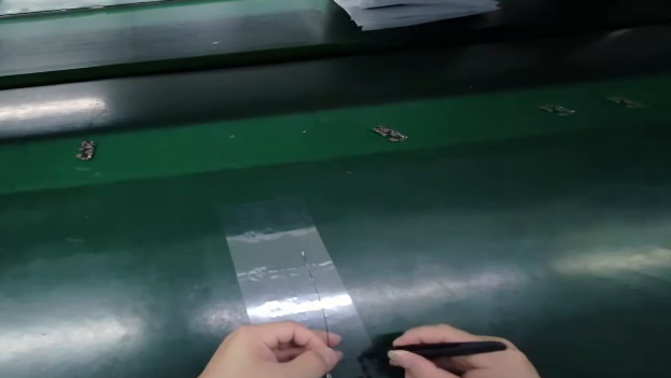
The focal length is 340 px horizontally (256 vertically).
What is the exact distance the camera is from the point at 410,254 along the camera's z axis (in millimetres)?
433

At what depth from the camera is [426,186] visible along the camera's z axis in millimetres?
496

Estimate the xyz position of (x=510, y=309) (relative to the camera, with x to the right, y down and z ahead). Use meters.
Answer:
(0.156, 0.155, 0.423)

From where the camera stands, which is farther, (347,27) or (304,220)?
(347,27)

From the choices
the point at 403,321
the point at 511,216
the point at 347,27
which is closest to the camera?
the point at 403,321

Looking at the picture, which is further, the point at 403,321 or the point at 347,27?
the point at 347,27

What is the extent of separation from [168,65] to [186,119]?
197 millimetres

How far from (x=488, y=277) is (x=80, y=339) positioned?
0.42m

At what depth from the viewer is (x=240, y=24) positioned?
2.202 feet

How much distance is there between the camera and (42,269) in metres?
0.30

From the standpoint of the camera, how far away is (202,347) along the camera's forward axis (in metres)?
0.31

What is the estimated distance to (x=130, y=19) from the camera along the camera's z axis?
627mm

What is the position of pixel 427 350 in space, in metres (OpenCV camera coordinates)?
(0.063, 0.168, 0.322)

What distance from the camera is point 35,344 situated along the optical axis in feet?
0.88

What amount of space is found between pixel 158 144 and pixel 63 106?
21.3 cm

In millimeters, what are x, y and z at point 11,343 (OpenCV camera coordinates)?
(-308, 205, 263)

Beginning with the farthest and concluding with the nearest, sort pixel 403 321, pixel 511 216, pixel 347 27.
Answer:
pixel 347 27 > pixel 511 216 > pixel 403 321

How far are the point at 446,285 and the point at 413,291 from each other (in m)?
0.04

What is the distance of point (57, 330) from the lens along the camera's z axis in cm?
28.2

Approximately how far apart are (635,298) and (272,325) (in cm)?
36.7

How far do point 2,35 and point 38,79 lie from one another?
254 mm

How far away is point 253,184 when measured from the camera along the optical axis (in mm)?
437

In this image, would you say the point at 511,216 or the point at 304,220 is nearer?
the point at 304,220
